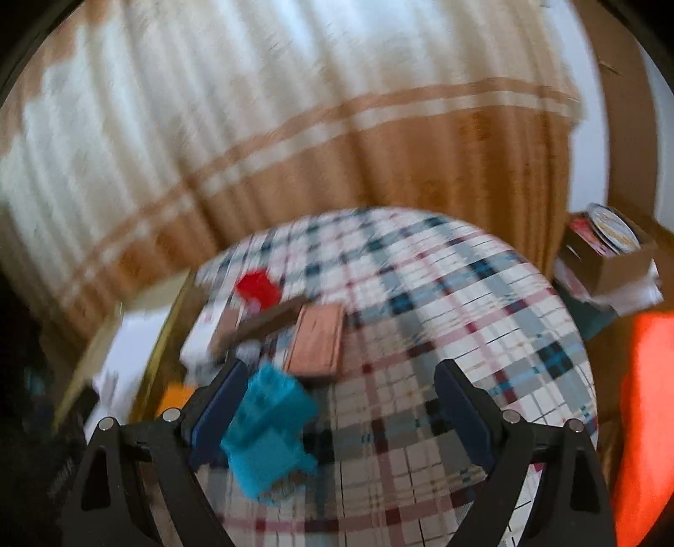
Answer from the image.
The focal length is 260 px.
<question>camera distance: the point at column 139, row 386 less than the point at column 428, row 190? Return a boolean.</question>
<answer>true</answer>
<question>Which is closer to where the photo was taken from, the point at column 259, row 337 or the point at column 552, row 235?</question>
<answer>Closer: the point at column 259, row 337</answer>
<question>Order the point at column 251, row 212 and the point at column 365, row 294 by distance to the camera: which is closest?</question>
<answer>The point at column 365, row 294.</answer>
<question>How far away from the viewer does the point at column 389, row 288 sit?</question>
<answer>I'd say 243 mm.</answer>
